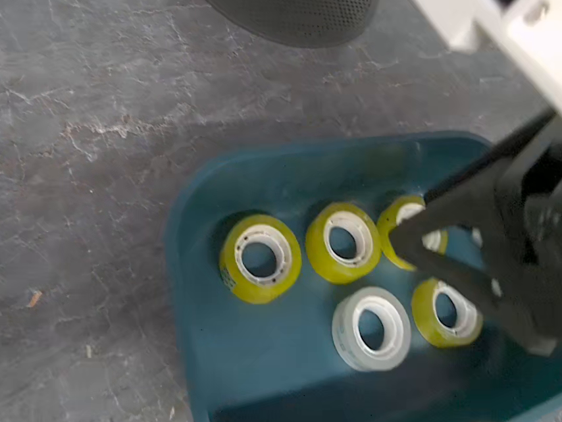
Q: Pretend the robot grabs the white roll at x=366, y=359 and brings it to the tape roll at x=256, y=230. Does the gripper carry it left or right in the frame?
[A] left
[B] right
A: A
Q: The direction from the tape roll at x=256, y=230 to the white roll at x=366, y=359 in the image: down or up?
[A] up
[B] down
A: B
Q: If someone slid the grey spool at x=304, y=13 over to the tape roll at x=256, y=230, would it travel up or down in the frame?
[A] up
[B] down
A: B
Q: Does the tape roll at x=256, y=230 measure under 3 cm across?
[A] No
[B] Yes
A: A
